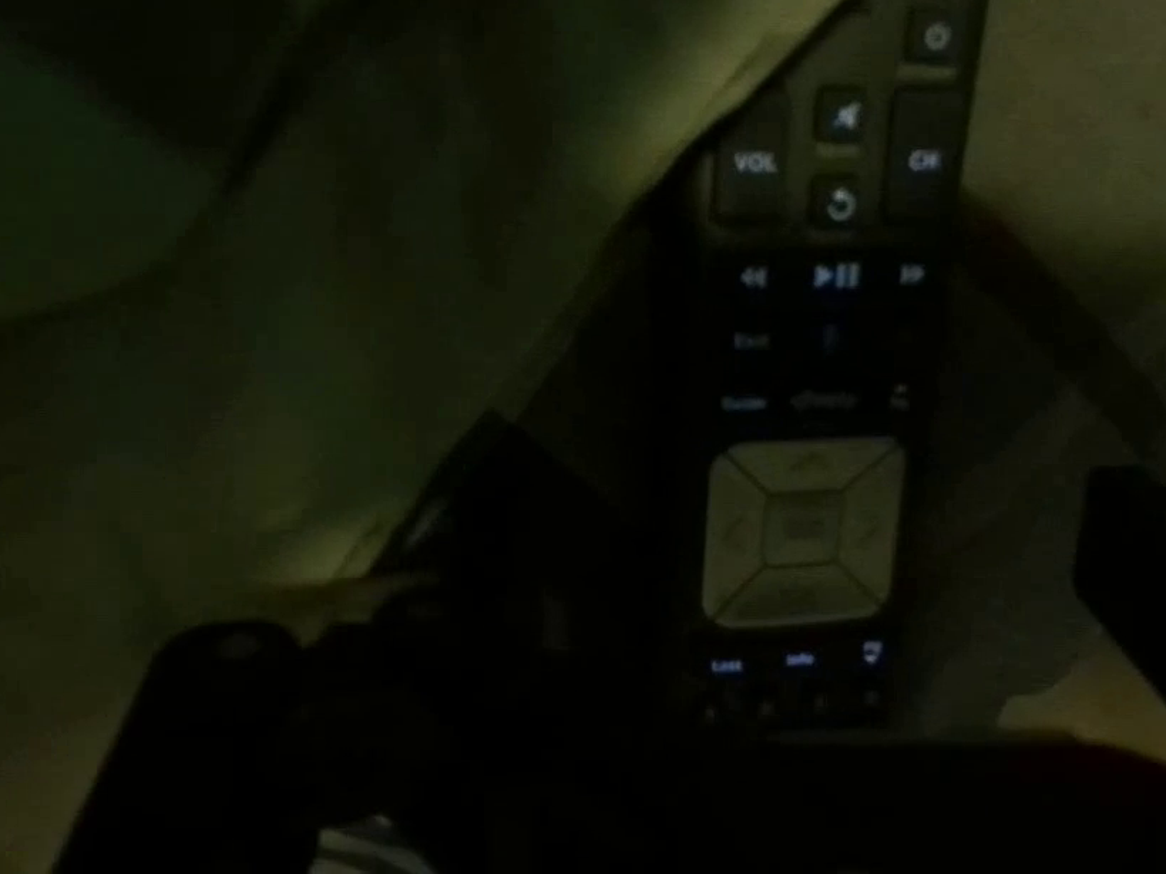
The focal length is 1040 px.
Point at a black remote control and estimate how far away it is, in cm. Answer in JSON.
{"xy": [822, 185], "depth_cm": 14.6}
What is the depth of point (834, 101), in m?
0.142
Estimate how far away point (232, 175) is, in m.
0.114
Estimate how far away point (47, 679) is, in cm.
12.0
